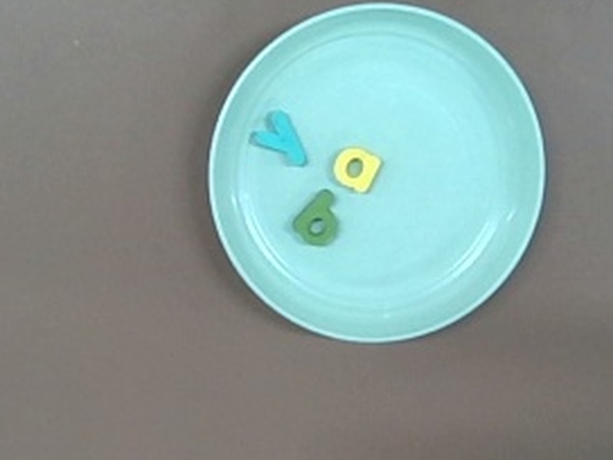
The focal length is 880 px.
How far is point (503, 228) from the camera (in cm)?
53.0
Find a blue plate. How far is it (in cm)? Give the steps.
Pixel: (395, 82)
Opposite edges: (377, 5), (377, 341)
Apparent span = 341 - 5 = 336 px
Actual span ≈ 19.8 cm
Distance = focal length * actual span / apparent span = 880 * 19.8 / 336 = 51.9 cm
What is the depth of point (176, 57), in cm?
52.1
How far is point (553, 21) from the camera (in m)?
0.52
